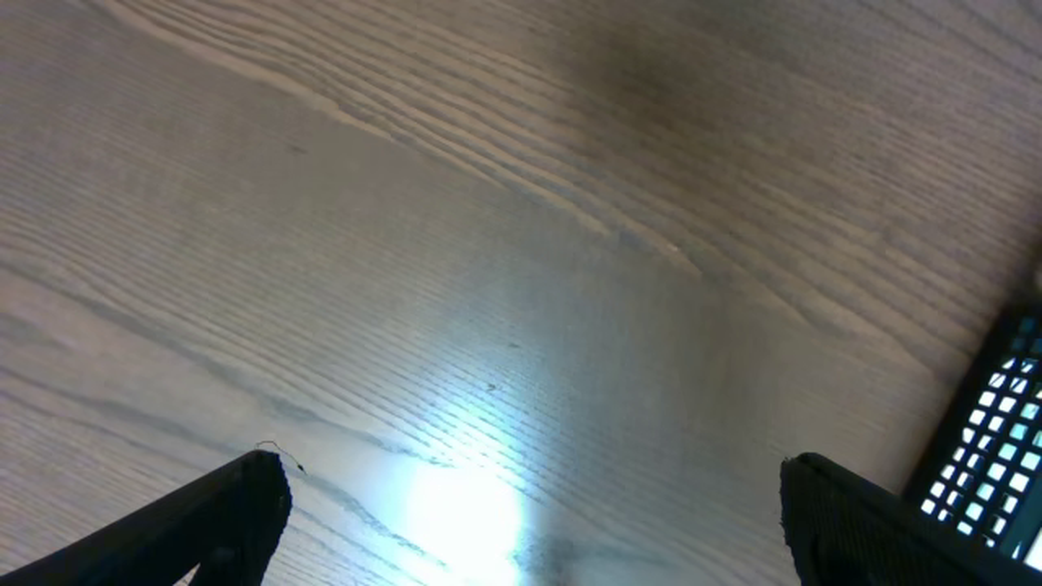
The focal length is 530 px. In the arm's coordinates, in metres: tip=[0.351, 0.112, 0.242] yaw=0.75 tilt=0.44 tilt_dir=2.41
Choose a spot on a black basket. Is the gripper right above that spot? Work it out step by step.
Black basket: at (974, 482)
Going straight down, the gripper lands at: (538, 337)
Offset right in the image ≈ 0.245 m
Offset up in the image ≈ -0.075 m
Image right, in the arm's axes = (cos(yaw), sin(yaw)) = (cos(0.75), sin(0.75)) = (0.732, 0.682)
Image up, in the arm's axes = (-sin(yaw), cos(yaw)) = (-0.682, 0.732)
Move = offset right · image right + offset up · image up = 0.245 · (0.732, 0.682) + (-0.075) · (-0.682, 0.732) = (0.230, 0.112) m
New position = tip + move = (0.351, 0.112) + (0.230, 0.112) = (0.581, 0.224) m
Distance to move = √(0.230² + 0.112²) = 0.256 m
Lined up (within 0.02 m)? 0.256 ≥ 0.02, so no
